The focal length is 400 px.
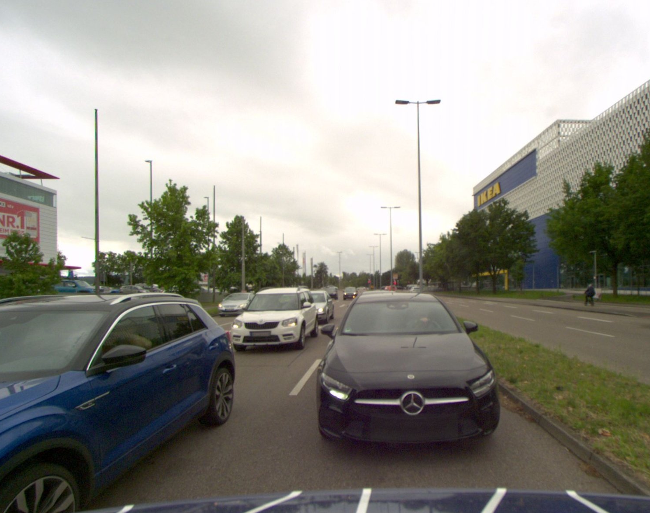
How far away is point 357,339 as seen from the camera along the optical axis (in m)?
5.65

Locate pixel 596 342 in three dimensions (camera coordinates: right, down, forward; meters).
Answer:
(7.84, 2.48, 10.52)

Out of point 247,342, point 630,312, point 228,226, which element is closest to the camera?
point 247,342

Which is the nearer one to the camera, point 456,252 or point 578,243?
point 578,243

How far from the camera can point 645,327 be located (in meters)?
14.9

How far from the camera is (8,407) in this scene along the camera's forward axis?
253 centimetres

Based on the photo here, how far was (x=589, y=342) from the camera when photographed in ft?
34.3

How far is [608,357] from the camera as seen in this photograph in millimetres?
8114

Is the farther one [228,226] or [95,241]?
[228,226]

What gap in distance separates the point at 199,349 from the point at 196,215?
31.1 m

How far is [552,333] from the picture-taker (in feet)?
41.7

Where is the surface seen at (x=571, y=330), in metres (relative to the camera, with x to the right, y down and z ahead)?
(9.08, 2.72, 13.53)

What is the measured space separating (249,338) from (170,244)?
26.3 meters

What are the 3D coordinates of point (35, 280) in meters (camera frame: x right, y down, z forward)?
(-12.80, 1.16, 19.30)

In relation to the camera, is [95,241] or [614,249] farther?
[614,249]

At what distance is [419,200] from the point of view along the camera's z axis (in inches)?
896

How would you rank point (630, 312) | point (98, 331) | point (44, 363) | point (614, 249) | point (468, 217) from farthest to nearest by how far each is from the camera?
point (468, 217), point (614, 249), point (630, 312), point (44, 363), point (98, 331)

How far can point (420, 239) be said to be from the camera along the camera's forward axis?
22.5 m

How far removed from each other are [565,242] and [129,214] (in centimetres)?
3955

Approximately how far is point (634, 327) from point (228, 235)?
1688 inches

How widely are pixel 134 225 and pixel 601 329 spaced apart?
3183cm

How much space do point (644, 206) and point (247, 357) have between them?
32234 millimetres

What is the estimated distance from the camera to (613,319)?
1896cm
